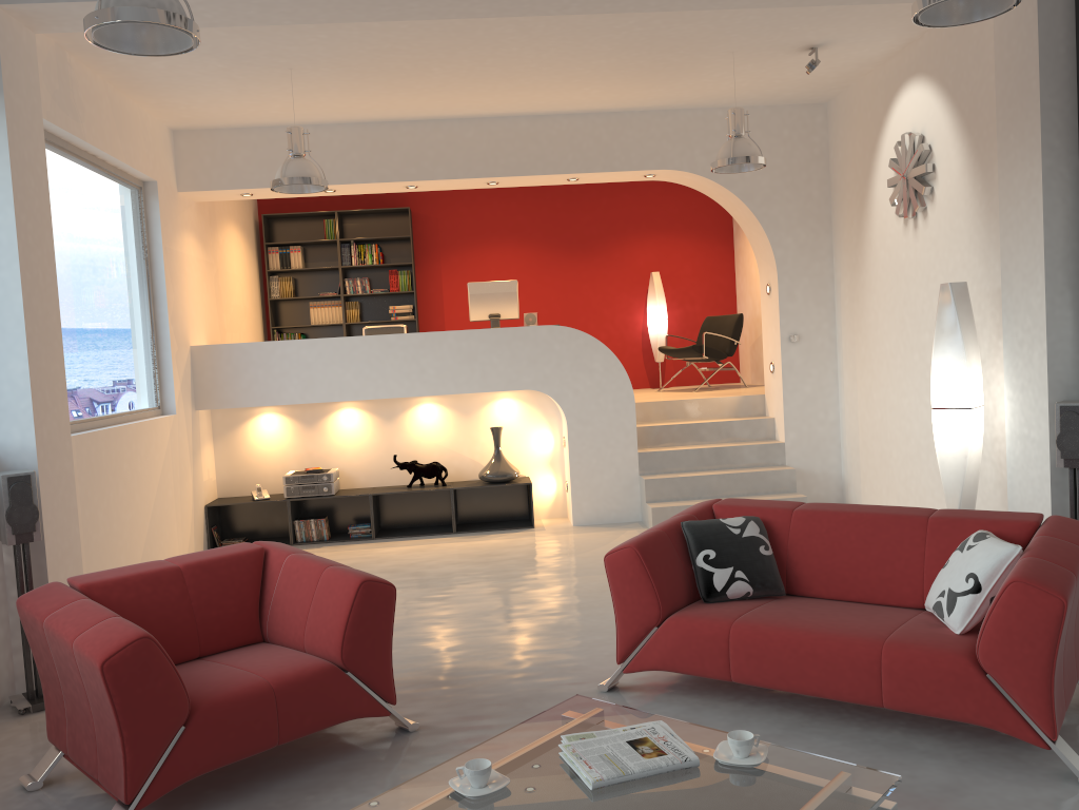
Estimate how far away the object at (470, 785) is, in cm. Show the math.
Edges: (449, 780), (509, 780)
Actual size: about 17.4 cm
Size in pixels = 509 - 449 = 60 px
Focal length: about 930 px
Distance from the camera = focal length * actual size / size in pixels = 930 * 17.4 / 60 = 269.7 cm
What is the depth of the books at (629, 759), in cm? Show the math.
Edges: (566, 764), (687, 745)
Actual size: about 36.8 cm
Size in pixels = sqrt((687 - 566)^2 + (764 - 745)^2) = 122 px
Distance from the camera = focal length * actual size / size in pixels = 930 * 36.8 / 122 = 280.5 cm
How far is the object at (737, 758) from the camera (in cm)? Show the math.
Edges: (715, 748), (768, 748)
Actual size: about 15.6 cm
Size in pixels = 768 - 715 = 53 px
Distance from the camera = focal length * actual size / size in pixels = 930 * 15.6 / 53 = 273.7 cm
